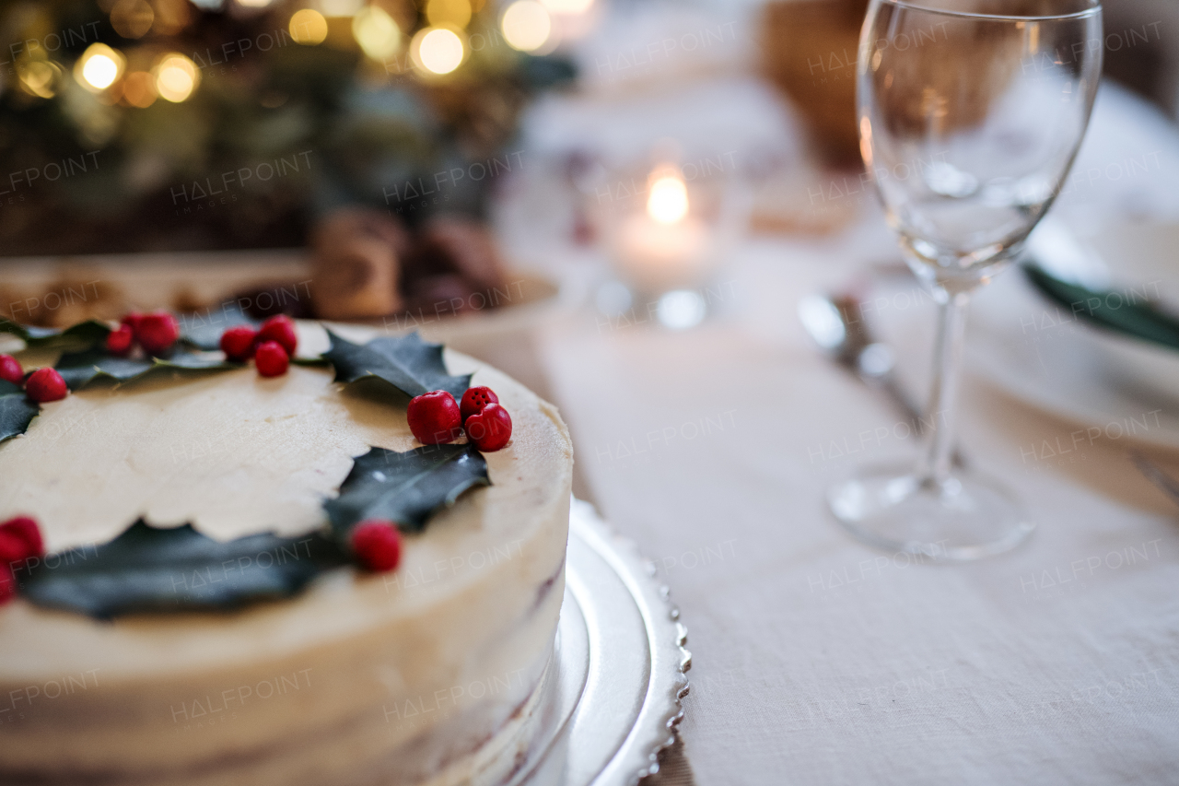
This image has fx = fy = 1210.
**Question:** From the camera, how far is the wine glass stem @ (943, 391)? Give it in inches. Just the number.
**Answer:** 16.2

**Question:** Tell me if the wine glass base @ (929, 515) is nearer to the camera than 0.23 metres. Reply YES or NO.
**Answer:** NO.

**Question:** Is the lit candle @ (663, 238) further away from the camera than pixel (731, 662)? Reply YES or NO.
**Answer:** YES.

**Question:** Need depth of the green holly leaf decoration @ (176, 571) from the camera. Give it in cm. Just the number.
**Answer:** 26.9

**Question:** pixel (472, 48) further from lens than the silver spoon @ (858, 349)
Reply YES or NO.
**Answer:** YES.

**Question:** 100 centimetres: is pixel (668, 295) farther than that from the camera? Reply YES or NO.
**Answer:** NO.

